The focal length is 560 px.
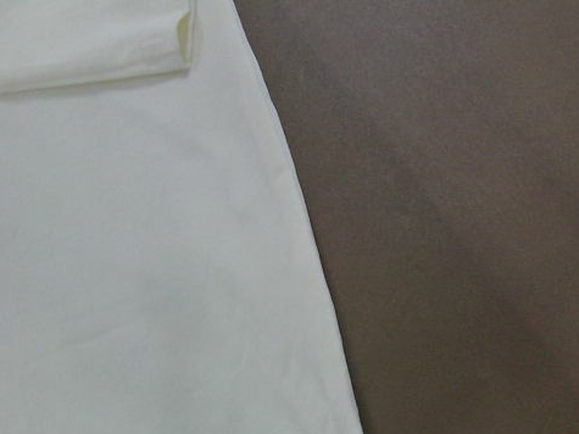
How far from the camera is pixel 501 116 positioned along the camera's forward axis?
217 millimetres

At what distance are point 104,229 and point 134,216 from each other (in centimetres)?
1.5

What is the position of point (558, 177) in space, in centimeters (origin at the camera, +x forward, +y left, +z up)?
(20.4, -10.0, 1.5)

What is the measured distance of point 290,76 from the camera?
249 millimetres

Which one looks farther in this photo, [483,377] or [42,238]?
[42,238]

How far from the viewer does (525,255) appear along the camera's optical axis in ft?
0.655

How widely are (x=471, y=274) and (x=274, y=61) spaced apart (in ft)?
0.414

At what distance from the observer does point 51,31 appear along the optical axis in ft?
0.958

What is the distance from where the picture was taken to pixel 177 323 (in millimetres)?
232

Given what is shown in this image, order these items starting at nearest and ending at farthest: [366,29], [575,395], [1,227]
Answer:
[575,395] < [366,29] < [1,227]

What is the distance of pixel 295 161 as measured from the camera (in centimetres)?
23.7

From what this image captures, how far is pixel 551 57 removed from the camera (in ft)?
0.713

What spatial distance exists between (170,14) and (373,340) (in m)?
0.179

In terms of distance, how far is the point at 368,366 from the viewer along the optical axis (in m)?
0.206

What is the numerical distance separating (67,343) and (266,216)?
0.331 feet

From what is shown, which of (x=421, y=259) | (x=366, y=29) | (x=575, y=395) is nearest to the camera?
(x=575, y=395)

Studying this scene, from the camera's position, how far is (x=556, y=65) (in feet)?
0.709

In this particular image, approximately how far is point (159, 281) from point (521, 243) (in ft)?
0.478

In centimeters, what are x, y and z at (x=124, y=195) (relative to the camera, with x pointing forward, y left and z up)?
(25.6, 7.2, 0.9)

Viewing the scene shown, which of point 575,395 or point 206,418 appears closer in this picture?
point 575,395

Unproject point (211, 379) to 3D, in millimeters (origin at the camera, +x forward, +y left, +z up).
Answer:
(222, 31, -64)

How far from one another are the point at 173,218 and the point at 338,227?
72mm

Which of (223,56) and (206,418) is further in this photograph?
(223,56)
